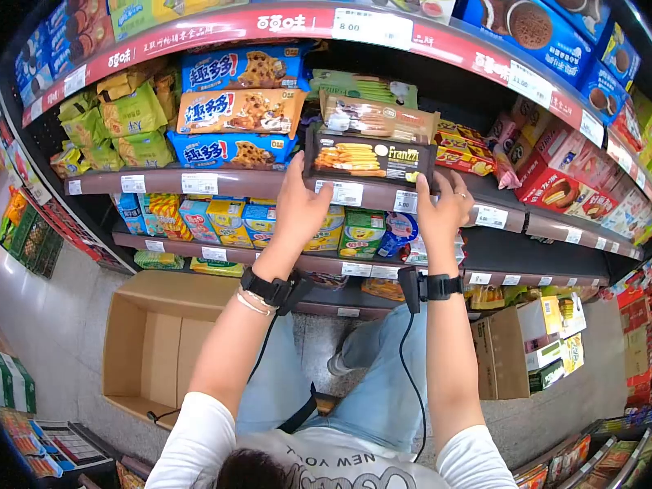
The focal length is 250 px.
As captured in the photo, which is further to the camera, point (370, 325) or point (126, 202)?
point (370, 325)

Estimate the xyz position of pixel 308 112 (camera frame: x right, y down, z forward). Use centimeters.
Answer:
(-3.4, -23.8, 40.9)

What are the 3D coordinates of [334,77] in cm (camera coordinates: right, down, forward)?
(1.2, -29.0, 36.6)

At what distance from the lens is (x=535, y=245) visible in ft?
2.265

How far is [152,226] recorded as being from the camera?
613 millimetres

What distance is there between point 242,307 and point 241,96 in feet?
0.976

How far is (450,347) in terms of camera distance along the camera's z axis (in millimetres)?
298

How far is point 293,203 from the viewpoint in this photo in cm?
30.1

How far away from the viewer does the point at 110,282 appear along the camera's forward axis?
2.735 ft

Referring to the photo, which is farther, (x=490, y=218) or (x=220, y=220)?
(x=220, y=220)

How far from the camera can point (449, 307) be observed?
309 mm

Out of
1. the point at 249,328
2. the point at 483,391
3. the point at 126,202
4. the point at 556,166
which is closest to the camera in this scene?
the point at 249,328

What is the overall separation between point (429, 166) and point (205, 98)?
0.382 meters

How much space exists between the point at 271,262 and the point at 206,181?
22.3 cm

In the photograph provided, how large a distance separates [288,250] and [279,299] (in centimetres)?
6.2

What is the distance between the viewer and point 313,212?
30.9cm

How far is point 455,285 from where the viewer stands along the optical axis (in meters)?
0.310

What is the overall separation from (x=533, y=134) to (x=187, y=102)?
672mm

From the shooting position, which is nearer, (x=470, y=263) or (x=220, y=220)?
(x=220, y=220)

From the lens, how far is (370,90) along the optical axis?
1.214ft

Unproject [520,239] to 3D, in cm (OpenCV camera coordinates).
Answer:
(67.2, -1.8, 68.2)

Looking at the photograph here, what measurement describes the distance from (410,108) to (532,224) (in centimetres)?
36.5

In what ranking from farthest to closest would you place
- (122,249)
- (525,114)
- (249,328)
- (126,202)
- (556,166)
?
(122,249) > (126,202) > (525,114) > (556,166) > (249,328)
